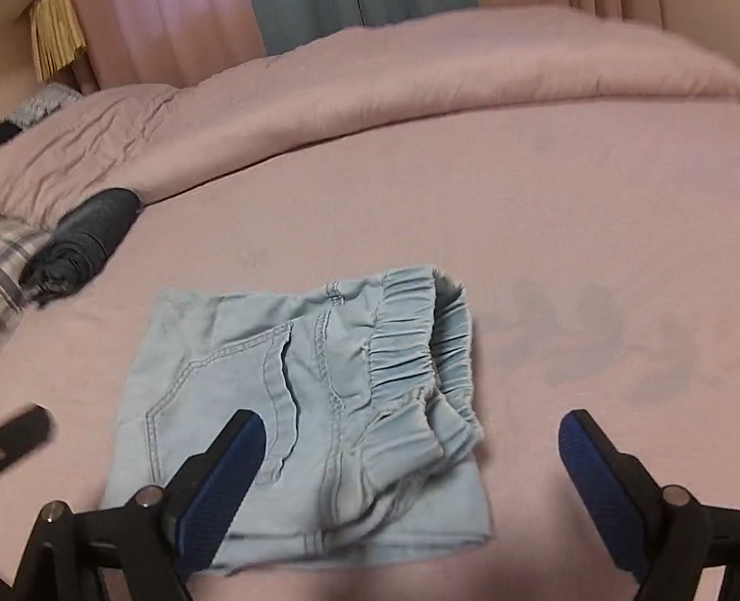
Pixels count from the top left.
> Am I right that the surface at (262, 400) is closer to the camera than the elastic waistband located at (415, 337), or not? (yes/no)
no
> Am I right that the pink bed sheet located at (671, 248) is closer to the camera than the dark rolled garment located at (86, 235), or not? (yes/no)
yes
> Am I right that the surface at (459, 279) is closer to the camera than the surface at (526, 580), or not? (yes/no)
no
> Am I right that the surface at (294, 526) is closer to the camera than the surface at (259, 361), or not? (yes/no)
yes
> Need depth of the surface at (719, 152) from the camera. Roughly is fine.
12 inches
